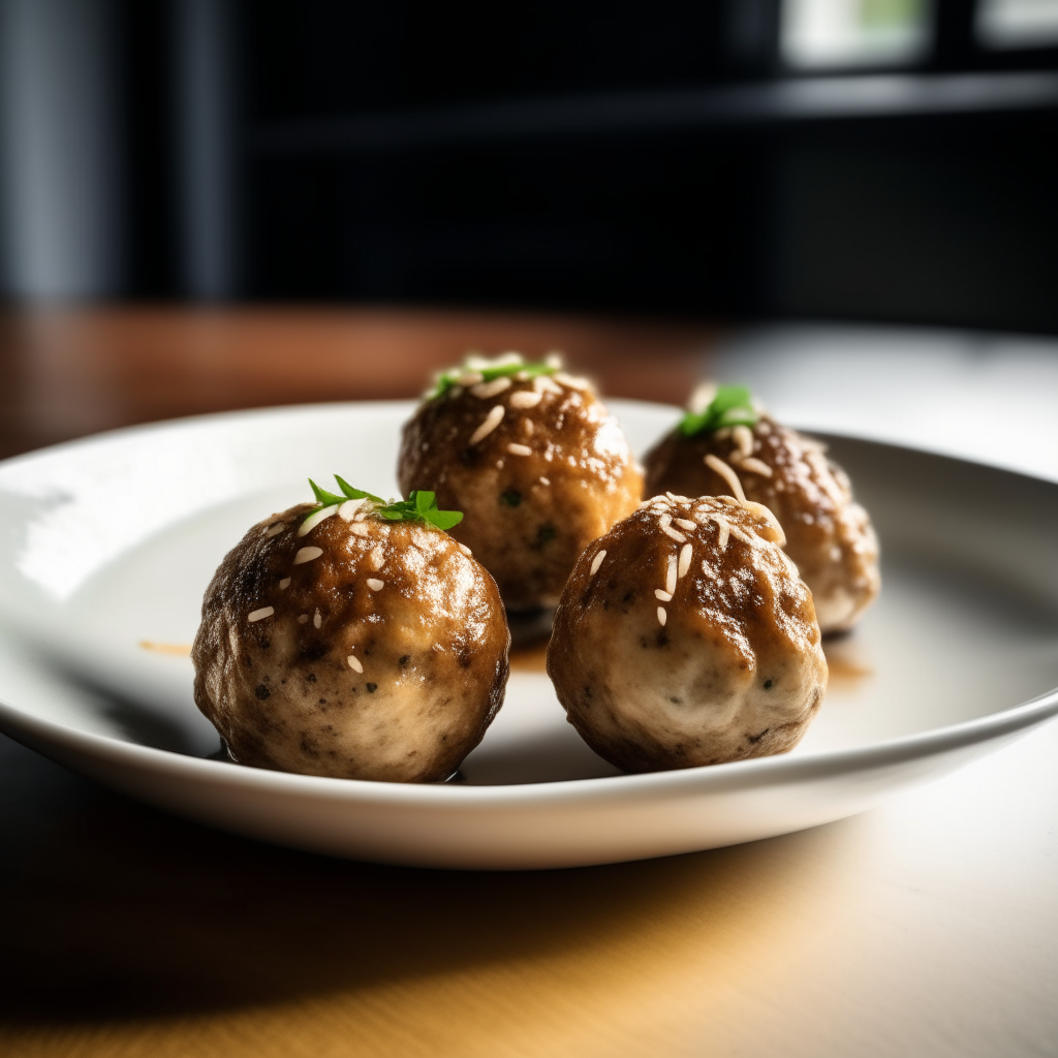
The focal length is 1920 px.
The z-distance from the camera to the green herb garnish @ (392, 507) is 283 millimeters.
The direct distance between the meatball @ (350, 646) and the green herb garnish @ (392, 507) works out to 27 millimeters.
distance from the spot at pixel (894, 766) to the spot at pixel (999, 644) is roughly 105 millimeters
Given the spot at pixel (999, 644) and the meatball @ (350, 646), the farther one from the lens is the spot at pixel (999, 644).
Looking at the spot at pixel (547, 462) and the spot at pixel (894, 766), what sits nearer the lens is the spot at pixel (894, 766).
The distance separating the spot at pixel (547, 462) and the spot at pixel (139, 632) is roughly 77 millimeters.
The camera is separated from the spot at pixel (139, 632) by 334 millimeters.
